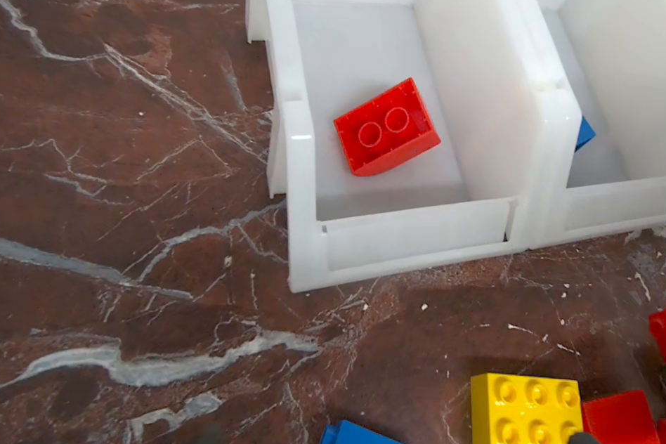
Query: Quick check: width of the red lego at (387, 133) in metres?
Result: ~0.048 m
